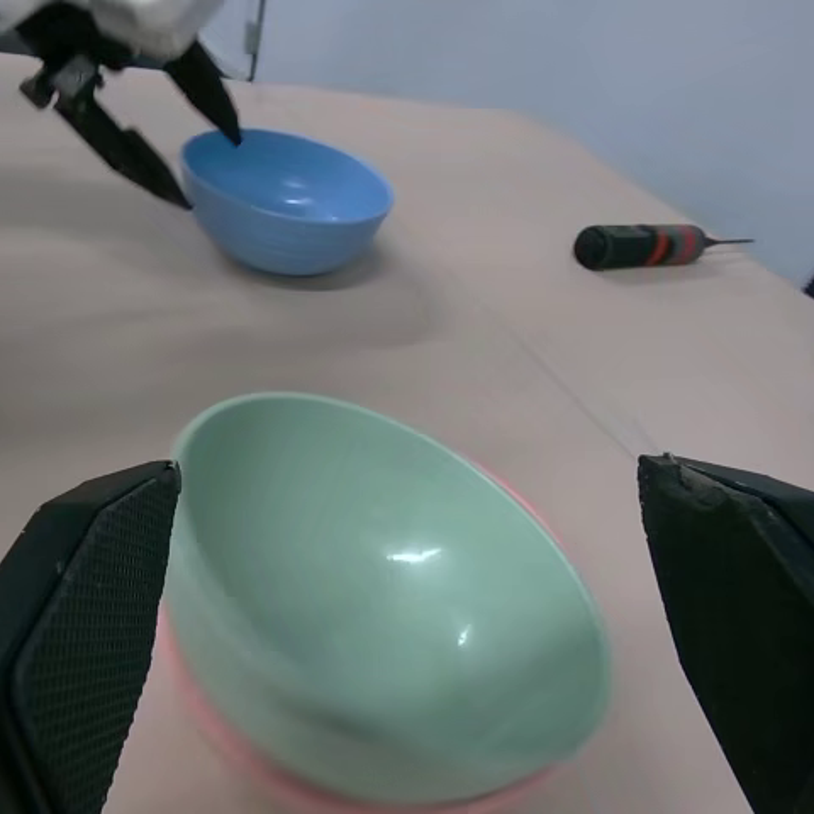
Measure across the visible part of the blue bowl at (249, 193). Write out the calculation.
Real size ≈ 11.3 cm
Endpoints: (182, 171), (374, 235)
Apparent size = √((374 - 182)² + (235 - 171)²) = 202 px
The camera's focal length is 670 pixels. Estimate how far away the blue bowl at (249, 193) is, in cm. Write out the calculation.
Depth = focal length · real size / apparent size = 670 · 11.3 / 202 = 37.5 cm
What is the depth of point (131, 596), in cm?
8.1
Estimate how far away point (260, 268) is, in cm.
38.6
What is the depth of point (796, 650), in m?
0.064
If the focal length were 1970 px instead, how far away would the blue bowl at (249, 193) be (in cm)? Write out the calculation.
Depth = focal length · real size / apparent size = 1970 · 11.3 / 202 = 110.2 cm
